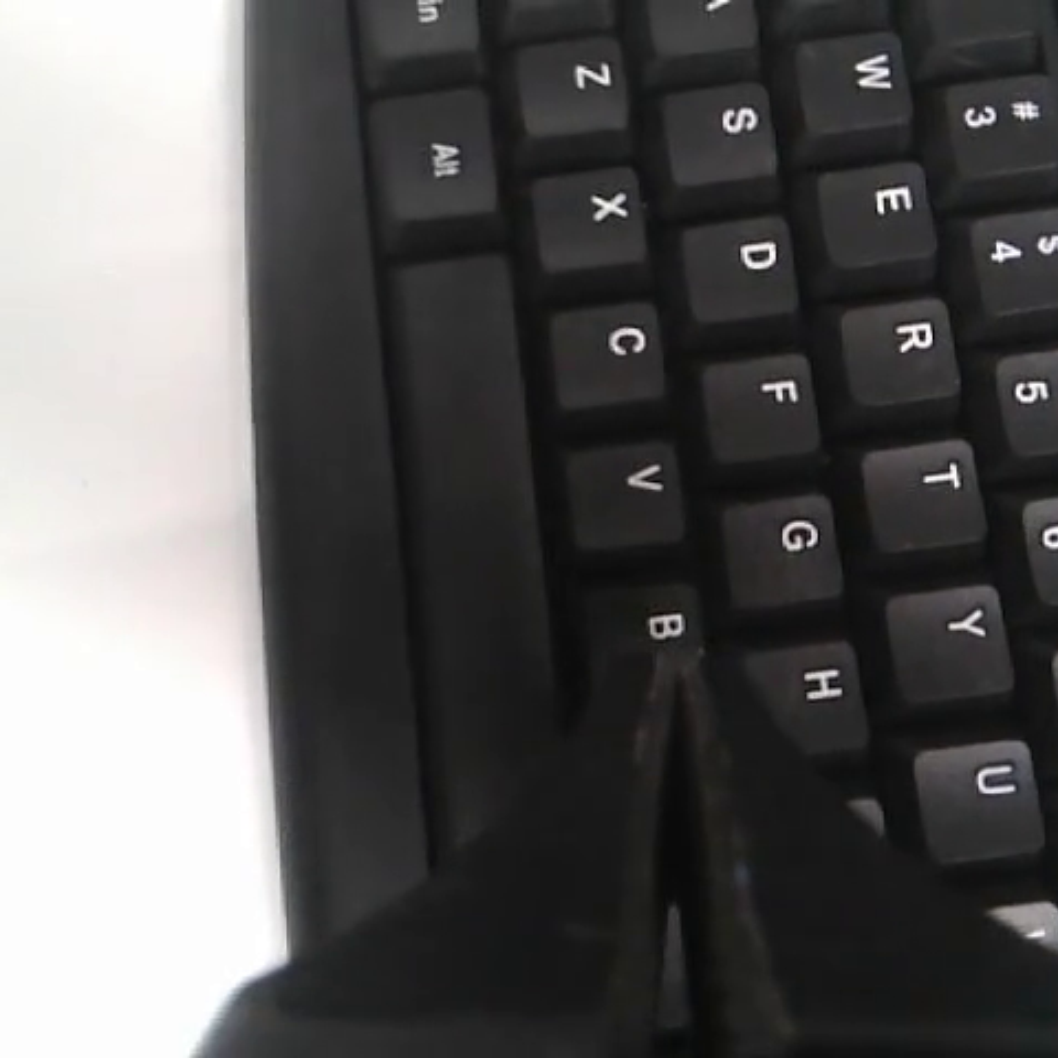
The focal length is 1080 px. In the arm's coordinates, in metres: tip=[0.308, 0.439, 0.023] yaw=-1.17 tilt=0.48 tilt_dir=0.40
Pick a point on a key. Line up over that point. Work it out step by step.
Key: at (430, 142)
Spot straight below the gripper: (672, 773)
Error right in the picture ≈ -0.034 m
Error up in the picture ≈ 0.082 m
Picture right, in the arm's axes = (cos(yaw), sin(yaw)) = (cos(-1.17), sin(-1.17)) = (0.390, -0.921)
Picture up, in the arm's axes = (-sin(yaw), cos(yaw)) = (0.921, 0.390)
Move = error right × picture right + error up × picture up = -0.034 × (0.390, -0.921) + 0.082 × (0.921, 0.390) = (0.062, 0.063) m
Goal = tip + move = (0.308, 0.439) + (0.062, 0.063) = (0.370, 0.502) m
Distance to move = √(0.062² + 0.063²) = 0.088 m
Lined up before moving (within 0.02 m)? 0.088 ≥ 0.02, so no
